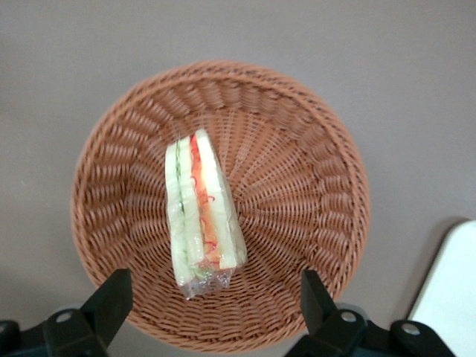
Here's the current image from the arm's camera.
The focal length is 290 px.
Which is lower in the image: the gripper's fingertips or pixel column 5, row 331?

pixel column 5, row 331

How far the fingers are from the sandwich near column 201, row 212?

approximately 8.4 centimetres

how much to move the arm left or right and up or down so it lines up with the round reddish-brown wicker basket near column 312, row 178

9.3 centimetres right and 3.0 centimetres up

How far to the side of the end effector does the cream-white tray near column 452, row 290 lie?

27.2 centimetres right

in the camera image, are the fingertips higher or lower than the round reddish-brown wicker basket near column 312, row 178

lower

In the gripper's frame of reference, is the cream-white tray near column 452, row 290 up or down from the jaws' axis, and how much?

10.9 centimetres down

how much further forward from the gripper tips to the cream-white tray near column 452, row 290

approximately 16.9 centimetres

